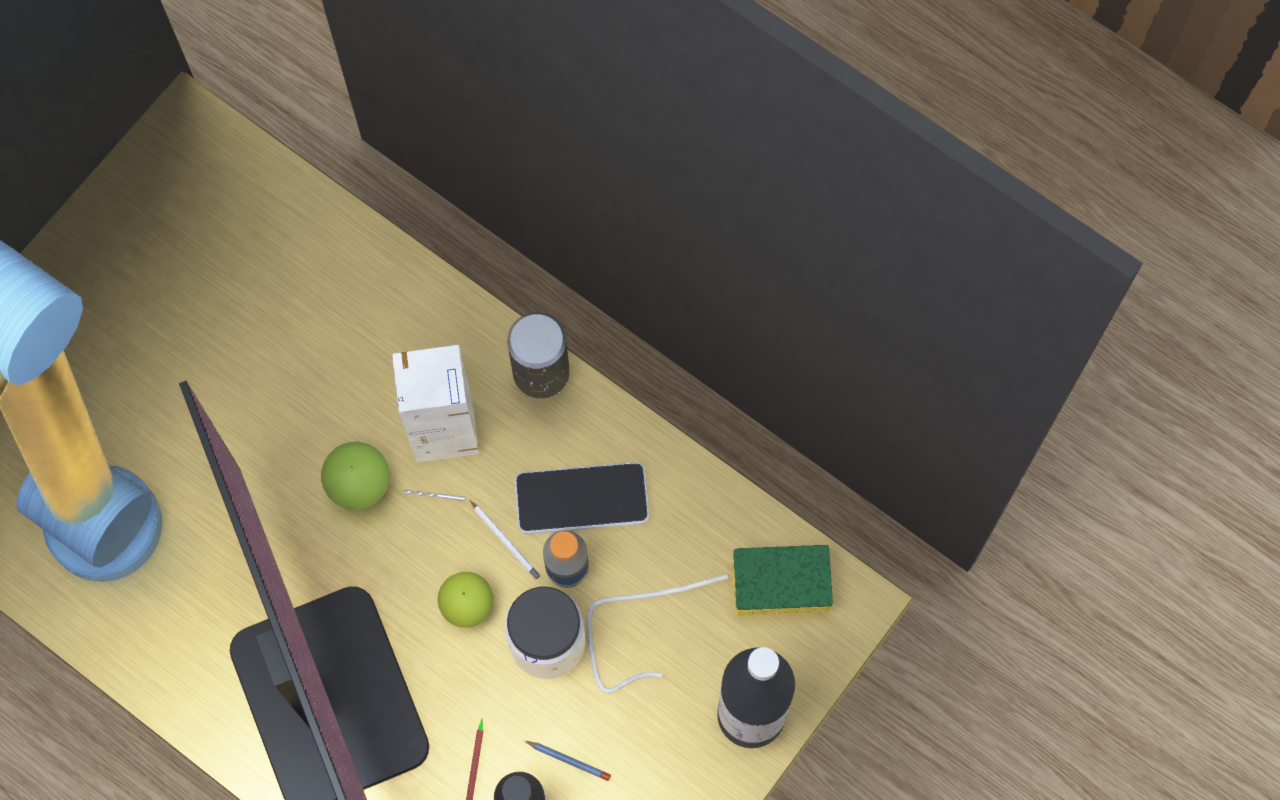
is the surface at (1156, 242) more distant from the lens than the box at (435, 403)
Answer: yep
Is it the case that the surface at (770, 39) lies farther from the camera than the surface at (289, 339)?
Answer: nope
If I drew a straight line from the jar at (545, 632) to the sponge at (782, 580), how long would it be?
Answer: about 1ft
which is nearer, the surface at (1118, 657) or the sponge at (782, 580)
Answer: the sponge at (782, 580)
Which is nearer in depth, the surface at (835, 727) or the surface at (748, 211)?
Answer: the surface at (748, 211)
Less than 5ft from the camera: is that where the jar at (545, 632) is?
Answer: nope
